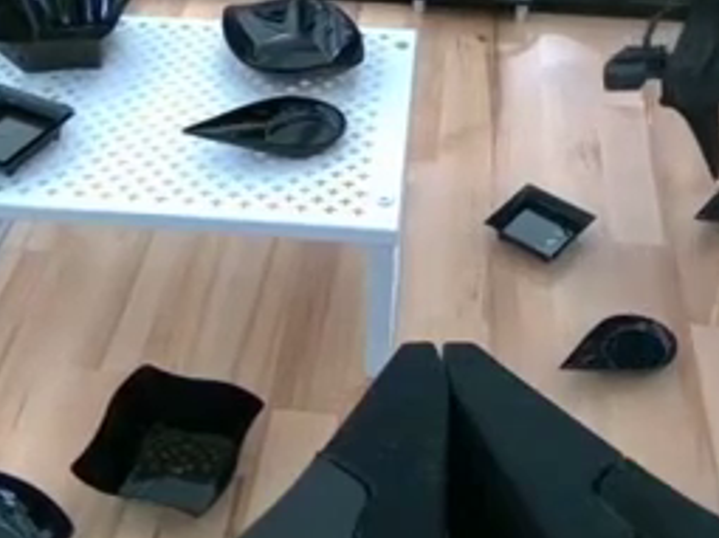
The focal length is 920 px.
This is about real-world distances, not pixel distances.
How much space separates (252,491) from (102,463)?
0.281 feet

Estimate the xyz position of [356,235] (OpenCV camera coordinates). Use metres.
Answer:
(-0.001, -0.019, 0.502)

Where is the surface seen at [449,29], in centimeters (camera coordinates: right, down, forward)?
(9.1, -24.2, 91.1)

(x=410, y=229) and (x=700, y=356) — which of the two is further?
(x=410, y=229)

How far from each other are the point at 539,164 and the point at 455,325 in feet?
0.65

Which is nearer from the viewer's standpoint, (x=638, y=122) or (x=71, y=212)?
(x=71, y=212)

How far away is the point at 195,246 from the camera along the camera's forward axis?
681 millimetres

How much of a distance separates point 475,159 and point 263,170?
0.913 ft

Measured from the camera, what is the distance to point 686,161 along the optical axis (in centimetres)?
76.3

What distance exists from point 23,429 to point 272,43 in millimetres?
286

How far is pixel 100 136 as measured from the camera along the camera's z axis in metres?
0.55

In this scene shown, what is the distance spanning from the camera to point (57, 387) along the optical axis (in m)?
0.59

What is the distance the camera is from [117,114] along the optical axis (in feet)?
1.86

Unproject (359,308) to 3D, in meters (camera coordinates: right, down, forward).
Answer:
(0.000, 0.027, 0.637)

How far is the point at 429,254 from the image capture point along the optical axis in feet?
2.23

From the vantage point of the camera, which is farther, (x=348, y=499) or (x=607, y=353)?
(x=607, y=353)

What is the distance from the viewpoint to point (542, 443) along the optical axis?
78 mm

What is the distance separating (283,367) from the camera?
0.60 meters

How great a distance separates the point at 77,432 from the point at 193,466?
8.7 cm

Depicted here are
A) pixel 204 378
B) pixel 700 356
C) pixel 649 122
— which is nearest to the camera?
pixel 204 378

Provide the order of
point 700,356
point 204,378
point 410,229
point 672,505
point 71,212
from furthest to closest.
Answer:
point 410,229, point 700,356, point 204,378, point 71,212, point 672,505

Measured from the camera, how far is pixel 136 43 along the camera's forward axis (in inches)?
24.76
